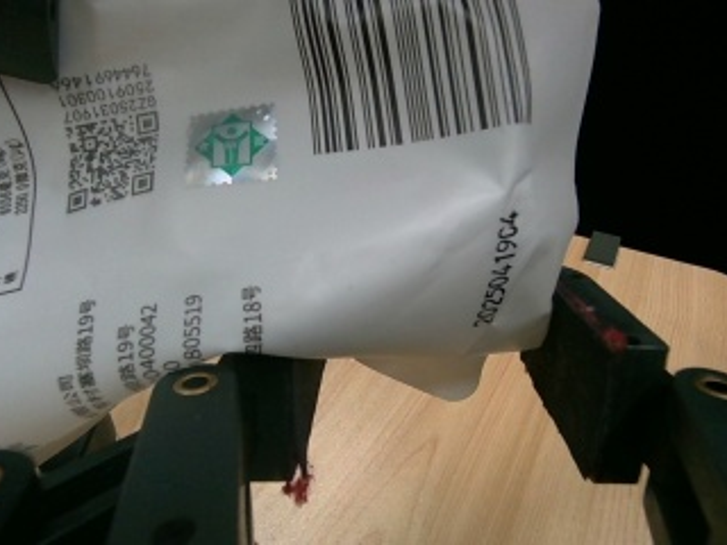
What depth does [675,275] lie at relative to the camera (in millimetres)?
323

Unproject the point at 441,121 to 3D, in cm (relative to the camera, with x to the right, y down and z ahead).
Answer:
(1.0, -1.9, 6.3)

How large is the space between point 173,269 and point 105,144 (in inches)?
0.79

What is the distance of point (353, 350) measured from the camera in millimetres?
66

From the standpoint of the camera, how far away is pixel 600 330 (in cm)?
6.9

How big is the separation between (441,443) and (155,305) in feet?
0.579

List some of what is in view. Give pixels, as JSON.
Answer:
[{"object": "barcode", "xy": [407, 69]}]

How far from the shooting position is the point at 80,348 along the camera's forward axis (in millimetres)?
62

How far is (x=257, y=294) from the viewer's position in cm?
6.2

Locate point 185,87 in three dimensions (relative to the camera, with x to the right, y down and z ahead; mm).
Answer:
(-24, -25, 66)

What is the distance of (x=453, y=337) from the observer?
0.230 feet

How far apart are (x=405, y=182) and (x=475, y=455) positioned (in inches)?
6.94

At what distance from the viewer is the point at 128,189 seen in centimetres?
6.6

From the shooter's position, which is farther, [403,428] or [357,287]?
[403,428]

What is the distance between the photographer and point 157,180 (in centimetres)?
6.6

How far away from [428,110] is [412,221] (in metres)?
0.015

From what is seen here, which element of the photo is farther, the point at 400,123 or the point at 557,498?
the point at 557,498

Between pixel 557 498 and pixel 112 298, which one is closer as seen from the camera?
pixel 112 298
